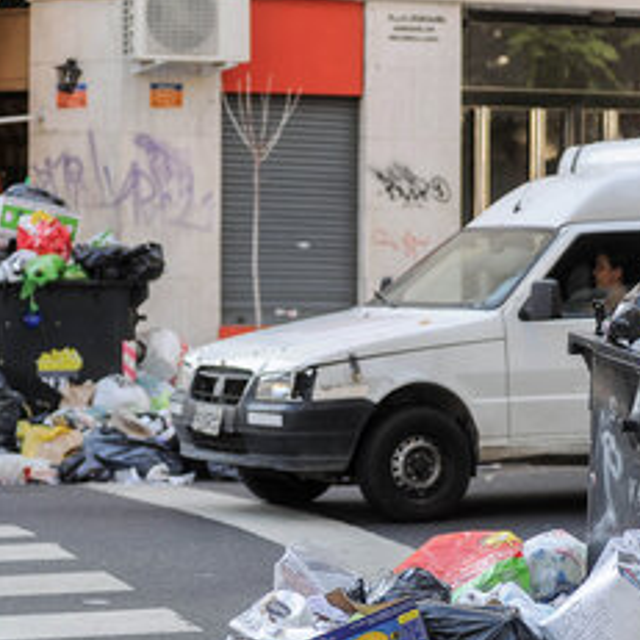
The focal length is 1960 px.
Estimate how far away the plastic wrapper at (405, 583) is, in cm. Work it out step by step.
Endpoints: (369, 590), (449, 589)
Actual size ~ 29.3 cm
Apparent size = sqrt((449 - 369)**2 + (590 - 589)**2) = 80 px
Distance = focal length * actual size / apparent size = 1960 * 29.3 / 80 = 717.9 cm
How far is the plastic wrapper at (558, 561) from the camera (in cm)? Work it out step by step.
Endpoints: (553, 529), (553, 600)
Actual size ~ 26.4 cm
Apparent size = 600 - 529 = 71 px
Distance = focal length * actual size / apparent size = 1960 * 26.4 / 71 = 728.8 cm
